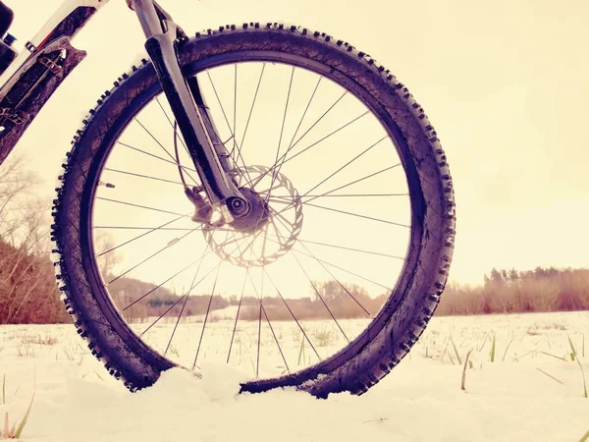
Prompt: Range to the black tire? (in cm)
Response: 77.2

